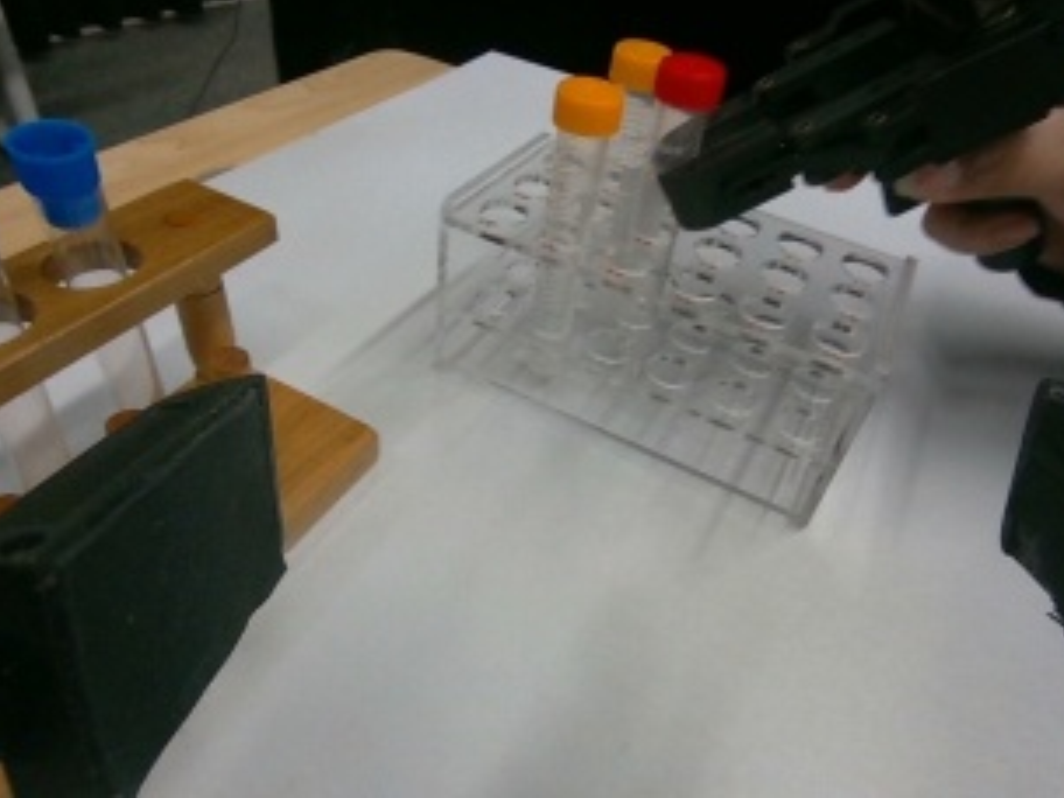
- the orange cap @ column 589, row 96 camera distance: 22.3 centimetres
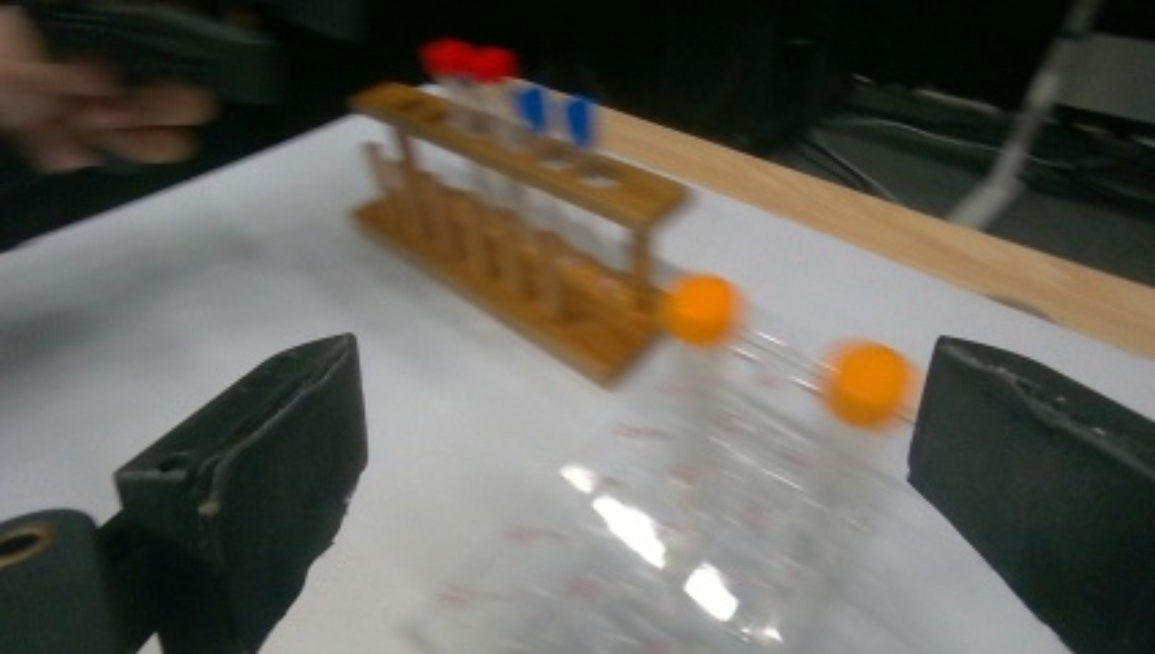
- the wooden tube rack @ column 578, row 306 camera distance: 32.7 centimetres
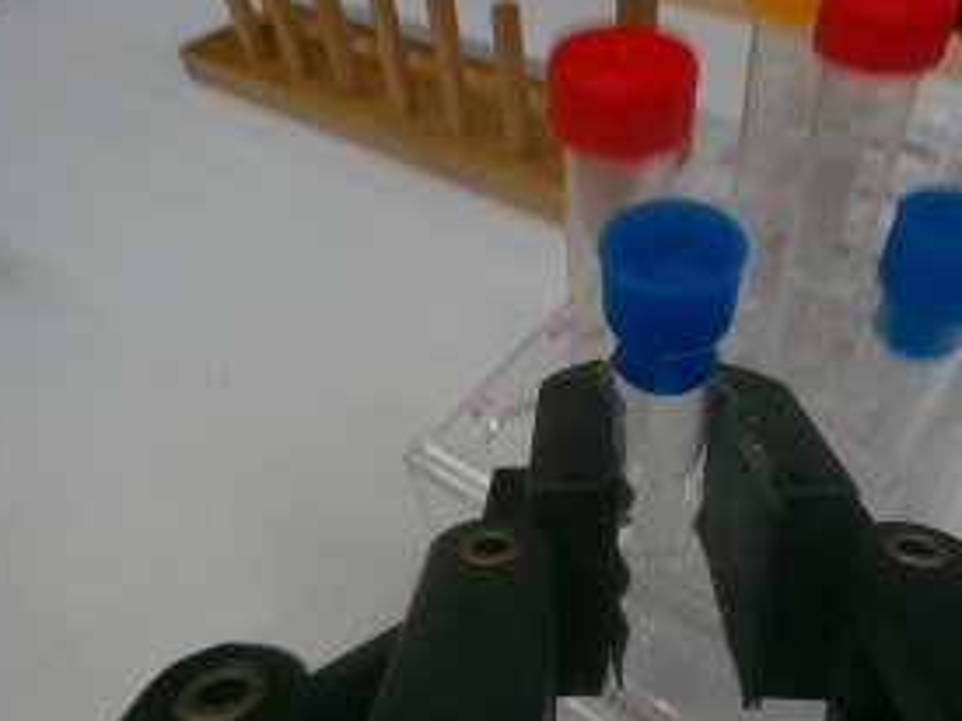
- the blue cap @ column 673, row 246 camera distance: 7.1 centimetres
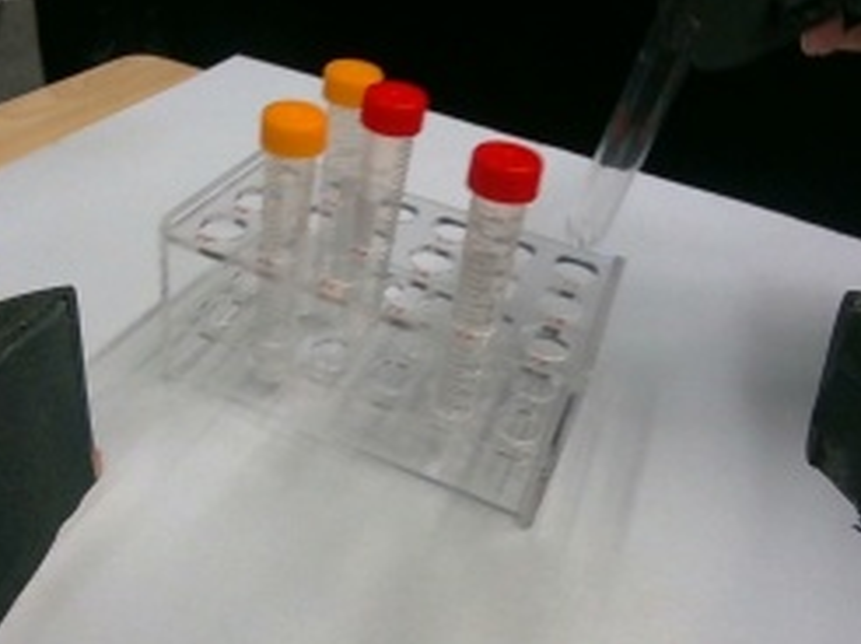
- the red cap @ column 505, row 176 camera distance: 21.2 centimetres
